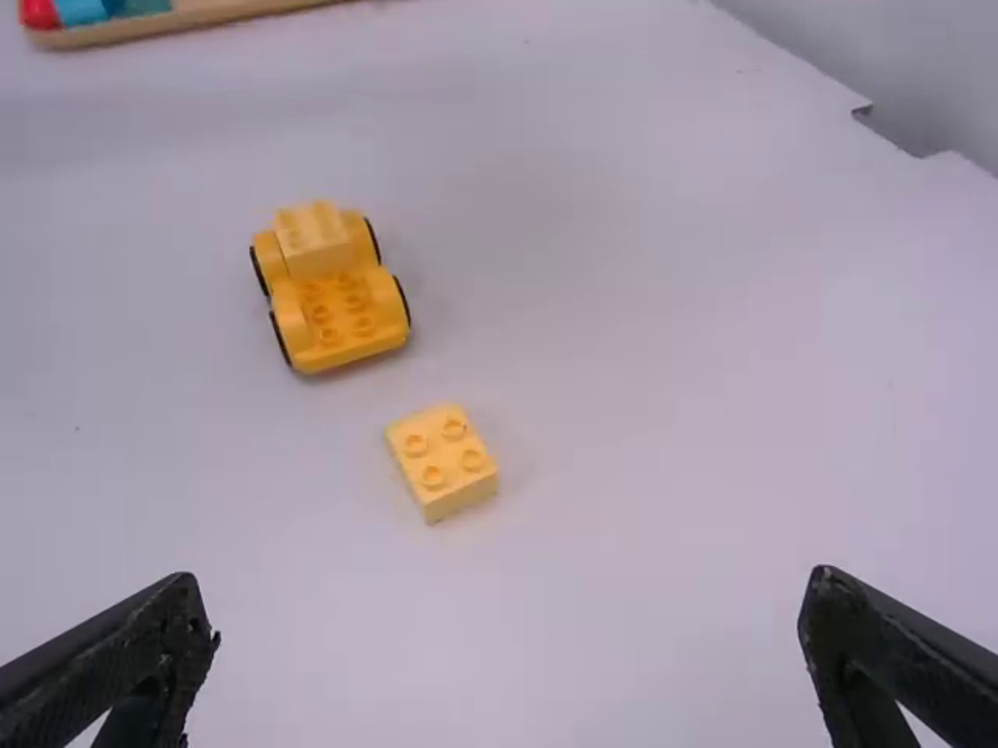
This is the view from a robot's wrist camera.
Operator: Looking at this photo, what's the depth of the small yellow studded brick seen at column 448, row 468?
A. 13 in B. 9 in
Robot: B
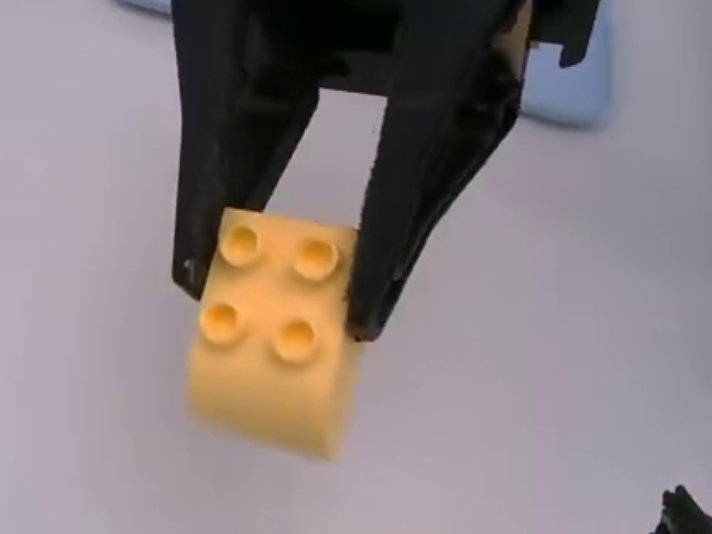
Operator: Looking at this photo, what's the depth of the pale yellow block seen at column 276, row 353?
A. 4 in B. 5 in
Robot: B
